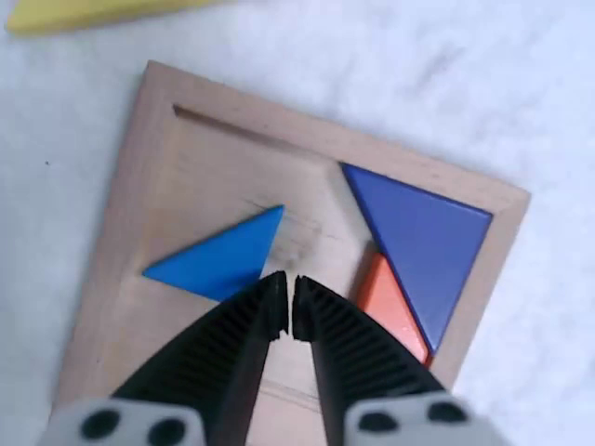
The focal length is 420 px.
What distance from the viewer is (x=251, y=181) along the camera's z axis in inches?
5.05

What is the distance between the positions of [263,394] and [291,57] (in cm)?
10.7

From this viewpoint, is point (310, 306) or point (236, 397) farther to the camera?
point (310, 306)

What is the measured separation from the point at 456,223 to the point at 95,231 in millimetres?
111

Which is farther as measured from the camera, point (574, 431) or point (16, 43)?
point (574, 431)

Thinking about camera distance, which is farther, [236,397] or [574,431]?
[574,431]

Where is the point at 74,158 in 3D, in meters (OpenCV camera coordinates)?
(-0.070, -0.019, 0.126)

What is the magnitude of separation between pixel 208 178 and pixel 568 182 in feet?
0.371

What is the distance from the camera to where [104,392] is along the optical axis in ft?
0.445

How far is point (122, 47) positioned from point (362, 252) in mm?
94

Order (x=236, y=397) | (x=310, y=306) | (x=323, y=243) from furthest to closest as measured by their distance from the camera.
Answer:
1. (x=323, y=243)
2. (x=310, y=306)
3. (x=236, y=397)

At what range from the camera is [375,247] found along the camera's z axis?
0.133 m

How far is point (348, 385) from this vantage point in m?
0.084

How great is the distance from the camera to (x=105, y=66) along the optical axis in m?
0.123

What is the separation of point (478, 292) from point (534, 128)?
5.4 cm

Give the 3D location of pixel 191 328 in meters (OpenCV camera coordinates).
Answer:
(-0.028, 0.025, 0.101)

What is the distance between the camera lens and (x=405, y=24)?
0.409 ft

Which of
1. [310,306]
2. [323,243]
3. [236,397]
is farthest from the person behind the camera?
[323,243]

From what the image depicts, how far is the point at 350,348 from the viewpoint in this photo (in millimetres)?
95

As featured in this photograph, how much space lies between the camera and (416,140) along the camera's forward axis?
130 millimetres

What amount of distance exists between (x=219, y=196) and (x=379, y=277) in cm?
5.5

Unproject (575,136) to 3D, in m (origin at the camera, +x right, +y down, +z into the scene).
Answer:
(0.084, -0.027, 0.131)

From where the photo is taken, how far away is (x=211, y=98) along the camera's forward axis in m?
0.118
